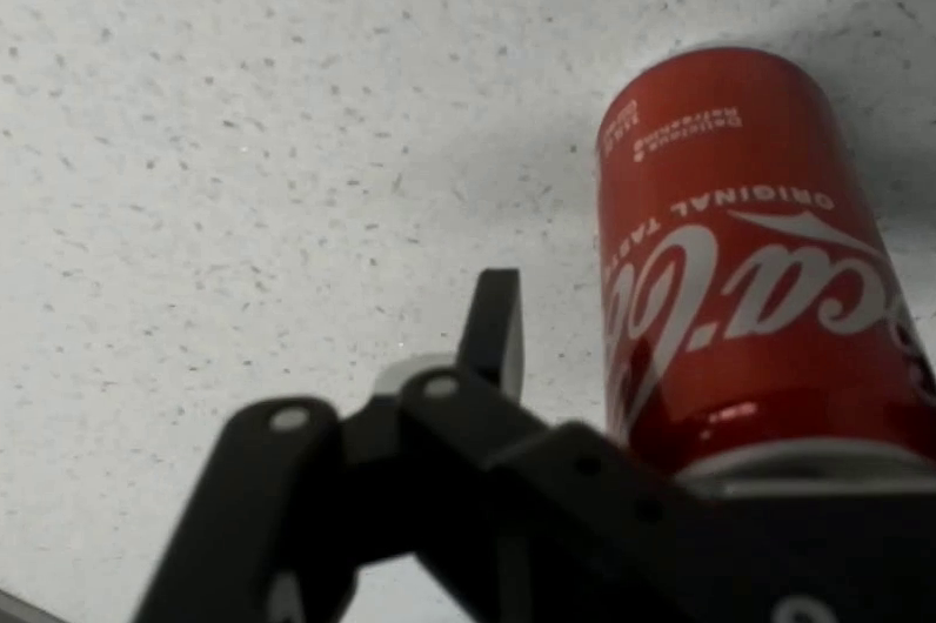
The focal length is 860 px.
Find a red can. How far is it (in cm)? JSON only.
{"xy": [747, 258], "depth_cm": 14.1}
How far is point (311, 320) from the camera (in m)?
0.25
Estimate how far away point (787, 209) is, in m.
0.15
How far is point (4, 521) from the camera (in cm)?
32.7
